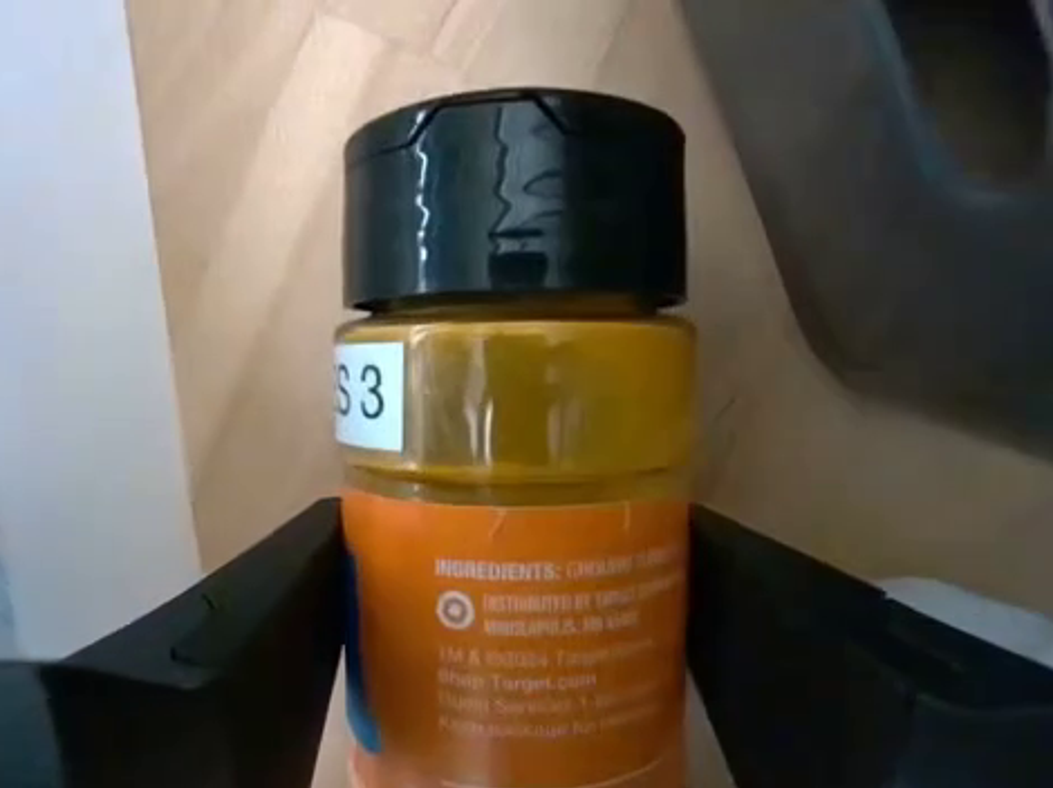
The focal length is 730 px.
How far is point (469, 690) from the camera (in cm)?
8.1
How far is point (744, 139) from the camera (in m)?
0.117
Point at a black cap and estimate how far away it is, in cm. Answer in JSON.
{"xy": [514, 182], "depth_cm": 7.6}
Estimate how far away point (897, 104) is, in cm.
9.3
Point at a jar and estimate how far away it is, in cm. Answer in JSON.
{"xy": [518, 348], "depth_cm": 7.6}
